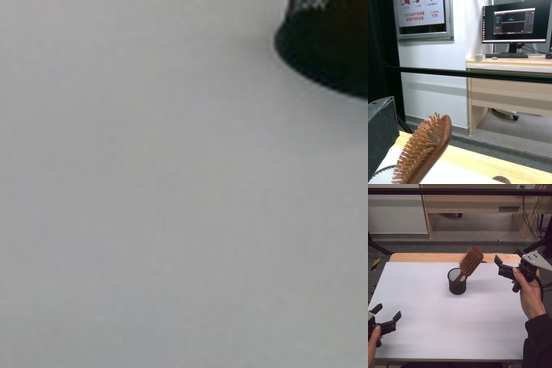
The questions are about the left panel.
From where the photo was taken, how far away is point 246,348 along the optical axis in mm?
239

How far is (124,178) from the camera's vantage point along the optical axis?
0.952ft

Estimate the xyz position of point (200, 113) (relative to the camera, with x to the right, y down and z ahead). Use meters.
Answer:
(0.006, -0.030, 0.336)

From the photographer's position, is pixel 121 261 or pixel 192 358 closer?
pixel 192 358

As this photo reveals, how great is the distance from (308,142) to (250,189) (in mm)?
47

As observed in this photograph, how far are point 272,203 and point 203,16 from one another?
0.154m

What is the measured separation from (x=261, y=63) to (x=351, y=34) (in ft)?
0.147

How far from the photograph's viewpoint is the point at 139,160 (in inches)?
11.87

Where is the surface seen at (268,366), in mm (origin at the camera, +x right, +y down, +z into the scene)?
(22, 51, 236)

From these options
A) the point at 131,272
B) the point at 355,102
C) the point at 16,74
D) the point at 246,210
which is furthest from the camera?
the point at 355,102

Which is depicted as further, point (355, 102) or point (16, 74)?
point (355, 102)

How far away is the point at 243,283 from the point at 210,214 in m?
0.033

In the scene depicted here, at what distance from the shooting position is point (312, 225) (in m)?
0.290

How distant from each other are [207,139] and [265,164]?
2.5cm

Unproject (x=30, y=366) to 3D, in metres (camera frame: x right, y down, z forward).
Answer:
(-0.042, 0.050, 0.216)

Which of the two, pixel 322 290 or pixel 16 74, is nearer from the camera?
pixel 322 290

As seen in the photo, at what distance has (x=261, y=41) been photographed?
400mm

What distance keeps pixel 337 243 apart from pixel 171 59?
128 mm

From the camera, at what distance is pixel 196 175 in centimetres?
30.2

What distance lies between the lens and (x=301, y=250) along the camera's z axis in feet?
0.914

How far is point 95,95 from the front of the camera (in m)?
0.333

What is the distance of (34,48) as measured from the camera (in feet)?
1.169

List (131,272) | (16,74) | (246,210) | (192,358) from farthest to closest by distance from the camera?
(16,74)
(246,210)
(131,272)
(192,358)
